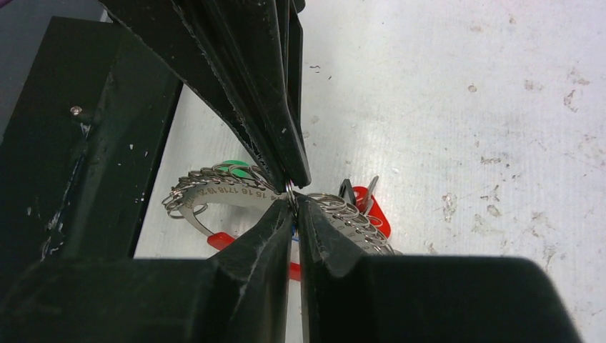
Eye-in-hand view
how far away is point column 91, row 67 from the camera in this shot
Maybe 26.7 centimetres.
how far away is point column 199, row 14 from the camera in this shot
Maybe 9.2 centimetres.
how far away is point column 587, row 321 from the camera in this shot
Maybe 20.8 centimetres.
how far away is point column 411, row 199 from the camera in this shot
Maybe 23.3 centimetres.
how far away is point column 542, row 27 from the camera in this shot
Maybe 26.5 centimetres.
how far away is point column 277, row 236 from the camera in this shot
Maybe 9.9 centimetres.
